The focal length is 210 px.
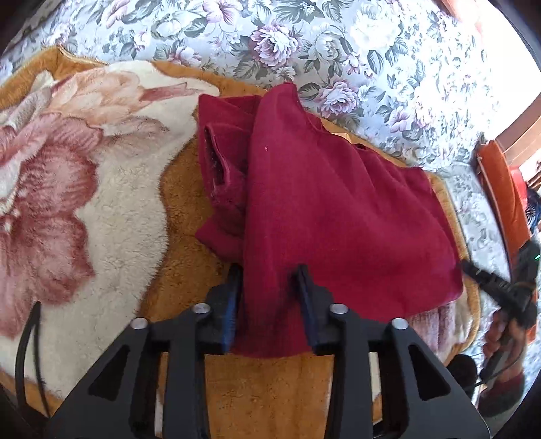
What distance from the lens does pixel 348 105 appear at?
33.0 cm

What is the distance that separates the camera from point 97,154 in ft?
0.43

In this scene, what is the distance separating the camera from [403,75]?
28.9 cm

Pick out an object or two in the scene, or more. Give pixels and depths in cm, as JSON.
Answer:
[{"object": "dark red fleece garment", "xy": [325, 209], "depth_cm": 15.4}, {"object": "floral sheet", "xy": [338, 51], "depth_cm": 25.9}]

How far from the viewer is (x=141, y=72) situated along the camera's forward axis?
0.20 meters

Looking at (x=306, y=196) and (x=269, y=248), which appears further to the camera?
(x=306, y=196)

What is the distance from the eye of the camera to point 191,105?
0.21 meters

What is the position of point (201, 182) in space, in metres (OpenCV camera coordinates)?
(-0.055, -0.033, 0.165)

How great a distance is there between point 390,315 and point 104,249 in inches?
8.94

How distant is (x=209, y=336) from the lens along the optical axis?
2.60 inches

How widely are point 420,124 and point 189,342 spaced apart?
0.56m

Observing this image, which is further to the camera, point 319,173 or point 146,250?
point 319,173

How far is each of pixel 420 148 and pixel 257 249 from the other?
52.0 cm

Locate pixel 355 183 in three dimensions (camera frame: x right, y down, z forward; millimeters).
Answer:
(89, -39, 197)

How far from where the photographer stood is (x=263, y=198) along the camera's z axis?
121mm

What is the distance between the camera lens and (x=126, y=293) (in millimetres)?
102

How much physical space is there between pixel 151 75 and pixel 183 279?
28.5 cm

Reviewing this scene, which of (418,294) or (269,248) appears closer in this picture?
(269,248)
